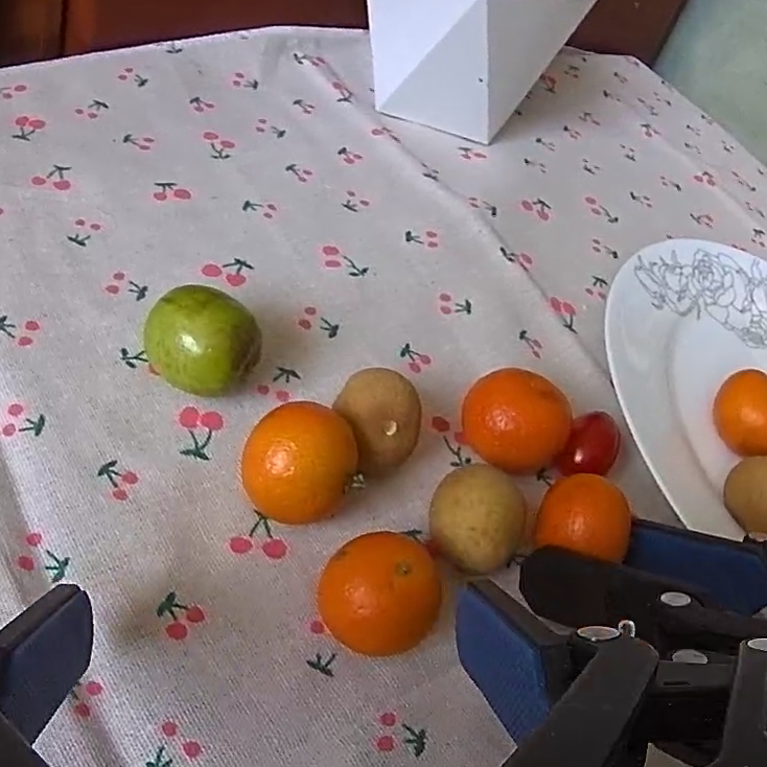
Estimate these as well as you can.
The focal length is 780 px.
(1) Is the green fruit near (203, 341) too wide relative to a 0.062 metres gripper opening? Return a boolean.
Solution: False
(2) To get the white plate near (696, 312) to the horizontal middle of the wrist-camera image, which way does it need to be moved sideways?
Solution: Left
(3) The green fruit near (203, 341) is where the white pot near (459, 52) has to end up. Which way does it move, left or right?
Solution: Left
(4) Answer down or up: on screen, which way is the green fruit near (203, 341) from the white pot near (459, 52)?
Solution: Down
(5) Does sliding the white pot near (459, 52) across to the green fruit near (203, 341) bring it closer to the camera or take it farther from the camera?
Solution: Closer
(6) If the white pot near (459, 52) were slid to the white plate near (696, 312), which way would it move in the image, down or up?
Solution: Down
